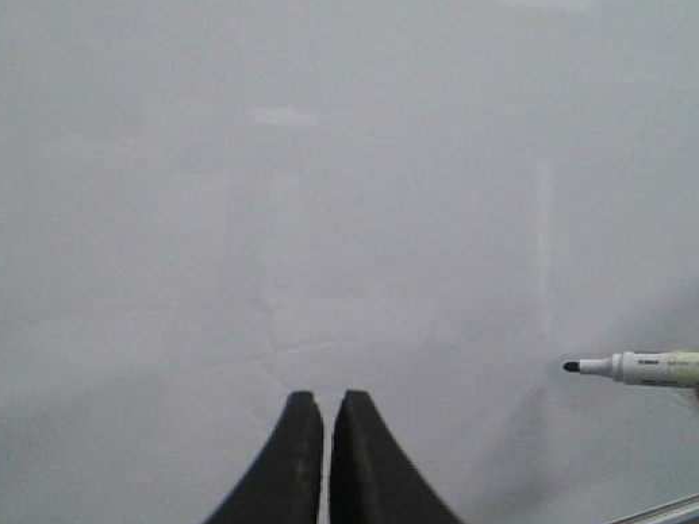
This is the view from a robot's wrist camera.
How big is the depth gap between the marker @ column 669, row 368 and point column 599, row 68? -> 0.086 meters.
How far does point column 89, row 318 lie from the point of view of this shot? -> 0.202 meters.
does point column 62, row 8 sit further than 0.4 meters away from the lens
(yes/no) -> No.
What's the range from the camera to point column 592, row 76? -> 0.248 meters.
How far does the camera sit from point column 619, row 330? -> 0.330 meters.
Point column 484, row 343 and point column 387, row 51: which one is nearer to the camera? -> Point column 387, row 51.
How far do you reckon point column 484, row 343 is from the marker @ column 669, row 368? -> 0.109 meters.
